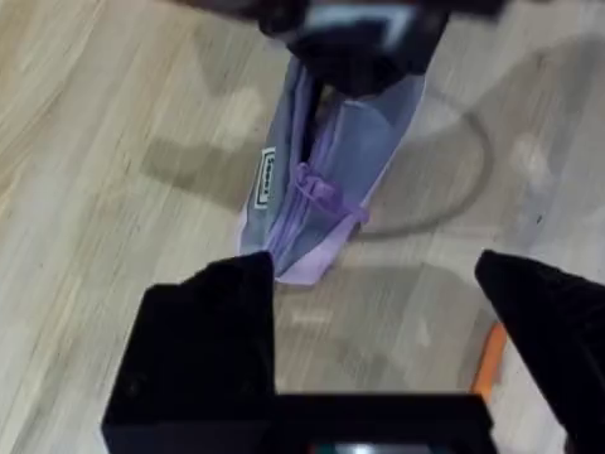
[request] I'd like the distance from the camera to the spot at 436,104. Report lengths in mm.
[reply] 354 mm
[request] Can you measure the spot at 392,183 to the spot at 313,238 (mm)?
[reply] 92 mm
[request] camera to the spot at 149,256 distance pls
Report lengths in mm.
[reply] 344 mm
